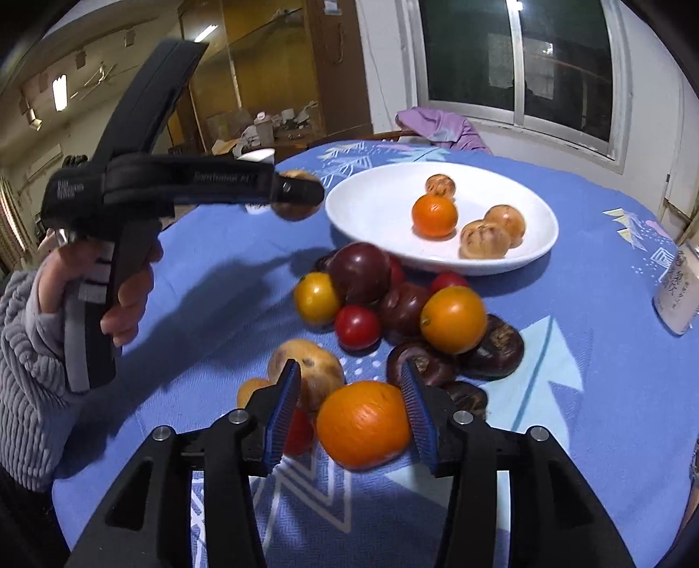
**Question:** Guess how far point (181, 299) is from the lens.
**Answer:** 0.247 m

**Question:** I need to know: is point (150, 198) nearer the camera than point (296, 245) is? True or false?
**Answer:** true

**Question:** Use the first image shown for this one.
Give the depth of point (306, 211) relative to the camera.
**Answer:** 0.188 m

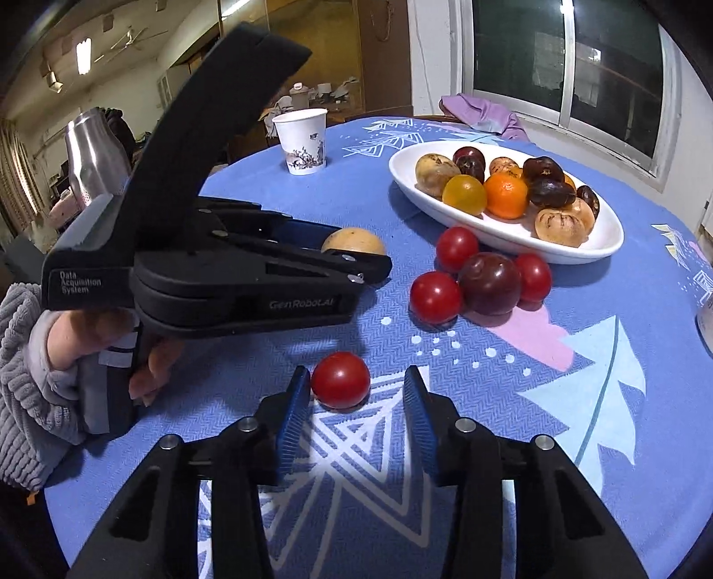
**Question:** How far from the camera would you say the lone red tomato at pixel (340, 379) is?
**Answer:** 0.117 m

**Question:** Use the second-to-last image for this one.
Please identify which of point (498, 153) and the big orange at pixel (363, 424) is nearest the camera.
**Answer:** the big orange at pixel (363, 424)

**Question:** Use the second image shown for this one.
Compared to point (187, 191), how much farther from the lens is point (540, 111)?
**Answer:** 0.815 m

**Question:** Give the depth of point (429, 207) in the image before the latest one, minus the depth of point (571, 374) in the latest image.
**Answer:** 0.110 m

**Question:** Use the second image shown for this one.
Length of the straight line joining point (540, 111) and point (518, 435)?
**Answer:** 1.520 m

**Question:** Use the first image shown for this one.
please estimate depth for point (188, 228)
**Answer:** 0.364 m

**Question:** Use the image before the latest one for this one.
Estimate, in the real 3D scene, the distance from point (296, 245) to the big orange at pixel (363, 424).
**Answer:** 0.224 m

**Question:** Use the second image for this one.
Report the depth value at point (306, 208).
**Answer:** 0.263 m

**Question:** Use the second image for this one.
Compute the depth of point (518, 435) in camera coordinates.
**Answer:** 0.108 m

